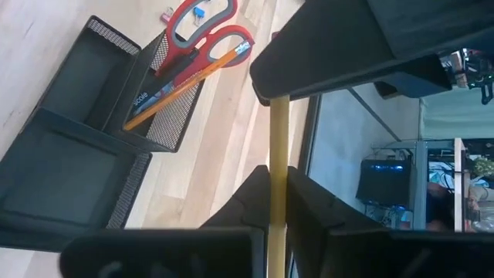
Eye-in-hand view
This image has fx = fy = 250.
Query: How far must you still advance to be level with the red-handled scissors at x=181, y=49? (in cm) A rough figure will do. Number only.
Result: 15
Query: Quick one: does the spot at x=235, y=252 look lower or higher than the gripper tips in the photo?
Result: lower
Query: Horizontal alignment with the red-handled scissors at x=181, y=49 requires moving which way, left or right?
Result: left
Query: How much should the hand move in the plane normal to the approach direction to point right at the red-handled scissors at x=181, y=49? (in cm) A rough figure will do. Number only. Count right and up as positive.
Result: (-7, 5)
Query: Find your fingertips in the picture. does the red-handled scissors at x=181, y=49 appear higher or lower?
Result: higher
